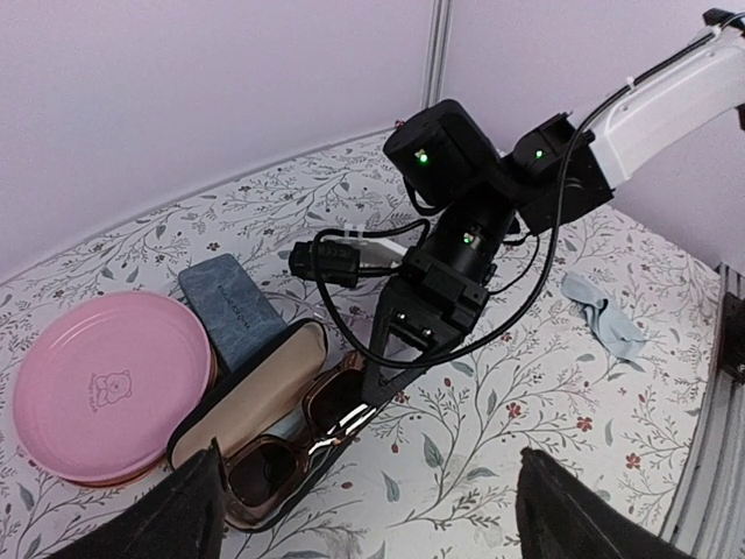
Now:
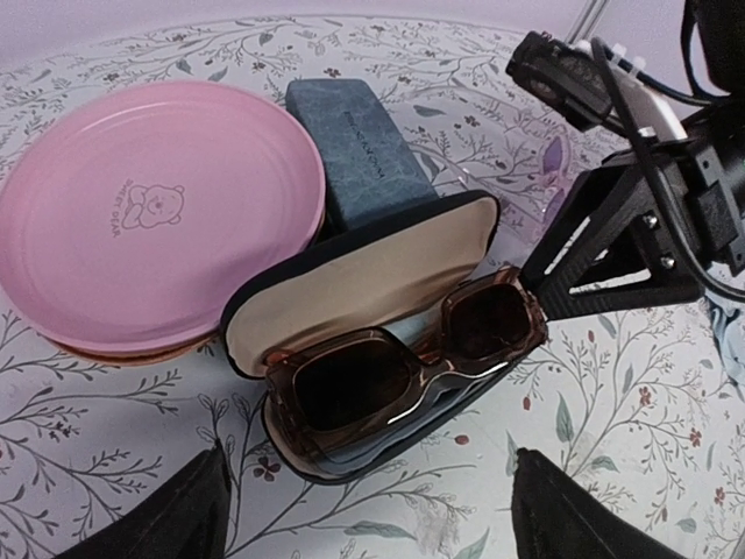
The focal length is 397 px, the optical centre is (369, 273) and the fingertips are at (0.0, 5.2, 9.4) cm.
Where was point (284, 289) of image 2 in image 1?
[201, 424]
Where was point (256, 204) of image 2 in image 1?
[175, 371]
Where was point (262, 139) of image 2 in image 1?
[168, 324]
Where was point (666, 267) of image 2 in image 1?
[427, 336]
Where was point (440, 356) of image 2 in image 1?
[310, 438]
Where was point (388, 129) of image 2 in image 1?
[249, 290]
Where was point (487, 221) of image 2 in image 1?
[318, 333]
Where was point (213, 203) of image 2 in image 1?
[149, 377]
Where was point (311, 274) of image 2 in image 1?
[214, 409]
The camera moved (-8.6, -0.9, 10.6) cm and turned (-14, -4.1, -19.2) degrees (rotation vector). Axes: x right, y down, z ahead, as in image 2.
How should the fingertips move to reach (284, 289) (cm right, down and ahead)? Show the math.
In image 1: (201, 424)
Lens distortion: too large to triangulate
Depth by eye ≈ 14.9 cm
Right of the camera = (x - centre x) × depth / focal length = (284 - 369) × 14.9 / 397 = -3.2 cm
Down from the camera = (y - centre y) × depth / focal length = (289 - 273) × 14.9 / 397 = 0.6 cm
From the fingertips = (right, down, depth) - fingertips = (-3.2, 0.6, 14.9) - (0.0, 5.2, 9.4) = (-3.2, -4.6, 5.5) cm
Is that point where the fingertips would close? no
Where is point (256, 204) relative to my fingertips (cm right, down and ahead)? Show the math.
In image 1: (175, 371)
Lens distortion: too large to triangulate
Depth by eye ≈ 22.1 cm
Right of the camera ≈ -6.5 cm
Down from the camera ≈ -4.0 cm
From the fingertips = (right, down, depth) - fingertips = (-6.5, -4.0, 22.1) - (0.0, 5.2, 9.4) = (-6.5, -9.2, 12.7) cm
Is that point where the fingertips would close? no
